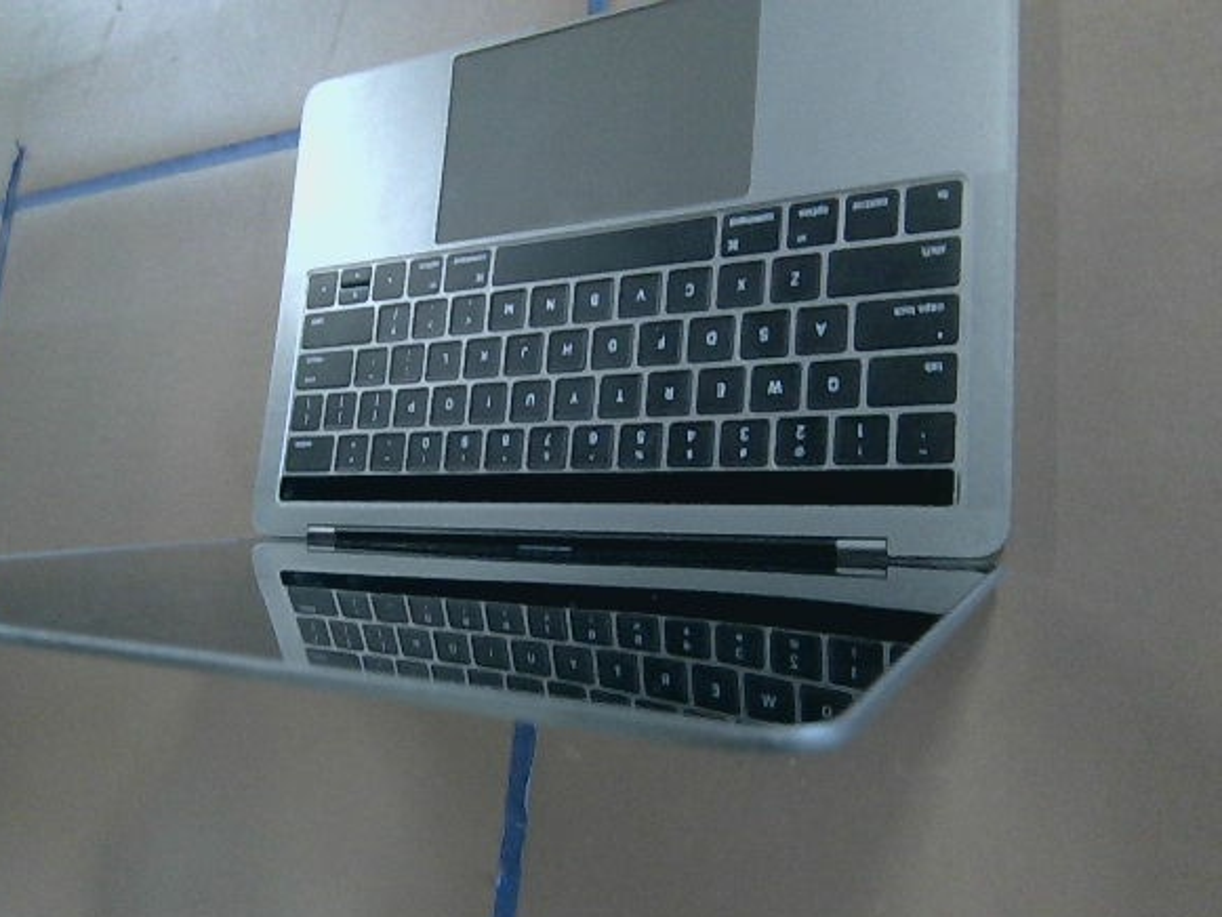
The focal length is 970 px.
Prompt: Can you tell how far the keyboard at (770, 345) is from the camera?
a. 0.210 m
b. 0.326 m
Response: b. 0.326 m

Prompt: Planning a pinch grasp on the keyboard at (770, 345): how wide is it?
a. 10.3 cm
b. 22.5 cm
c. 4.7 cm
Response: a. 10.3 cm

